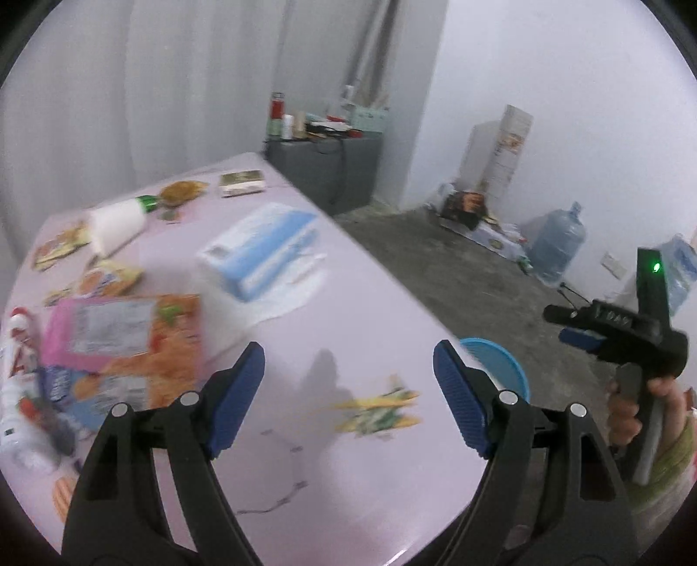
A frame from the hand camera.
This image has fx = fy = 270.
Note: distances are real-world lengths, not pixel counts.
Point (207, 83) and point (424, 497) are one hundred fifteen centimetres apart.
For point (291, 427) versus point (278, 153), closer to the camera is point (291, 427).
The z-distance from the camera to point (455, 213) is one hundred twenty-nine centimetres.
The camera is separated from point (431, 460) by sixteen centimetres.
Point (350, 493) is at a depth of fourteen centimetres.
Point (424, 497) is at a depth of fourteen centimetres.
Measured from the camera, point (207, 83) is sixty-seven centimetres away.
